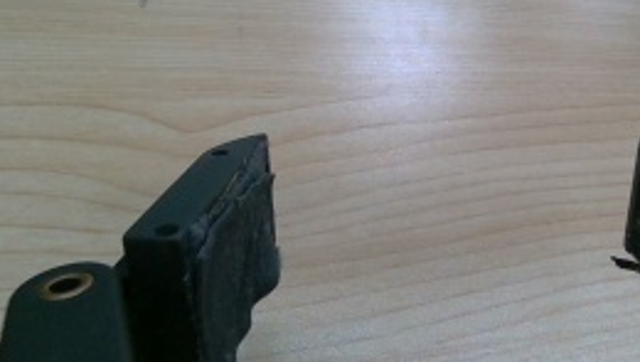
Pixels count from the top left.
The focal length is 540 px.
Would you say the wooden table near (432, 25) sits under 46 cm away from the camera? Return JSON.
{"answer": true}
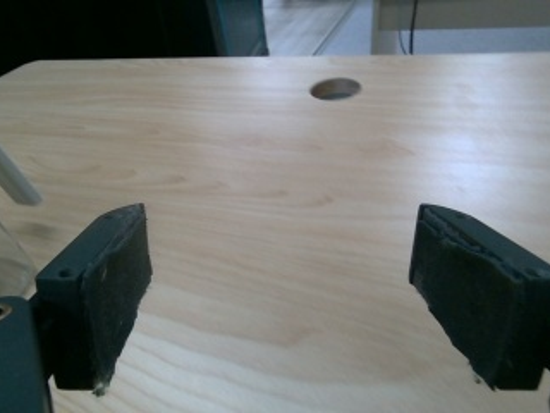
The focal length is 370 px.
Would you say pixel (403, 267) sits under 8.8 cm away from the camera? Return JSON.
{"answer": false}
